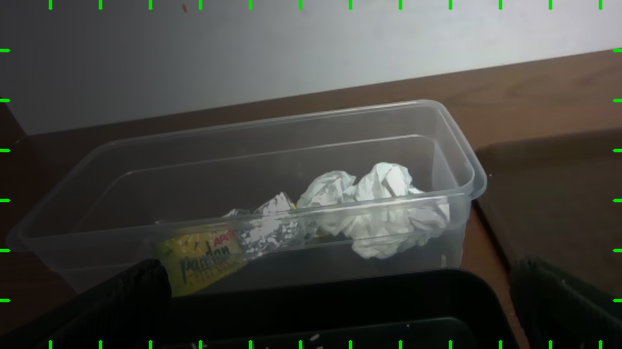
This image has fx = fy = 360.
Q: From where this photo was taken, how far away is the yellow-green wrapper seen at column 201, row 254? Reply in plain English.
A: Maybe 238mm.
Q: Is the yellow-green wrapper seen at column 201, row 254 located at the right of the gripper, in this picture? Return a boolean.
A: False
